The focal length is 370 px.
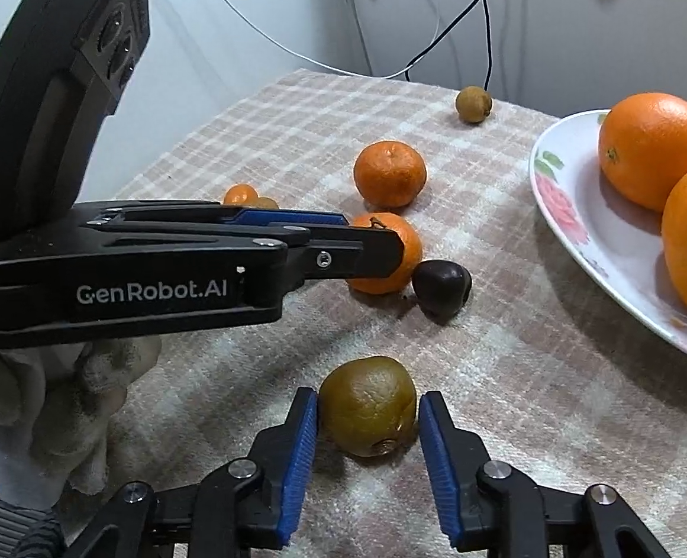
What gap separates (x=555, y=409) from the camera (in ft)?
0.37

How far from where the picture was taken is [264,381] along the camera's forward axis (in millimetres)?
152

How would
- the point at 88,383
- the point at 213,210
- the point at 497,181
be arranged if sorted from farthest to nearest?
the point at 497,181
the point at 213,210
the point at 88,383

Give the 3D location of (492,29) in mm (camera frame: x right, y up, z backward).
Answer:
(171, 306, -337)

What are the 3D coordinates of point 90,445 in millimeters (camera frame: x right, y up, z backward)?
(-99, -61, -105)

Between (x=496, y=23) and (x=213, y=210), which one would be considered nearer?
(x=213, y=210)

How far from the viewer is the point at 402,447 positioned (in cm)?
11.9

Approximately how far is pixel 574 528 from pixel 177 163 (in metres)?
0.41

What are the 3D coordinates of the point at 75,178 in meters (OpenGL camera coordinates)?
(-0.092, 0.036, -0.097)

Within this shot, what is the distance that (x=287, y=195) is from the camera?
0.24 m

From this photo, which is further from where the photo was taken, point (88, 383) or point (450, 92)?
point (450, 92)

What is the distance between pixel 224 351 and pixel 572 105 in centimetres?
43.5

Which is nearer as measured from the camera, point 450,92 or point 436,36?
point 450,92

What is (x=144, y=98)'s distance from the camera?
331 millimetres

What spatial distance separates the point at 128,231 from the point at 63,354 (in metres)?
0.05

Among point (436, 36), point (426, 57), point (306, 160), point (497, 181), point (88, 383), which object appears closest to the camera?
point (88, 383)

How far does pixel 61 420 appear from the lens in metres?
0.09

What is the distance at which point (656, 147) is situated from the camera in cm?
11.2

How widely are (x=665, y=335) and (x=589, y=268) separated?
0.119ft

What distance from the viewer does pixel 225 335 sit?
0.17 m

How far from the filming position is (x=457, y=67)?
0.42 metres

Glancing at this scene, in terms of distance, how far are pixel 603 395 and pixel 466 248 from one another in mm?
95

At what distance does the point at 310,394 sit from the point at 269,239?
0.177 feet
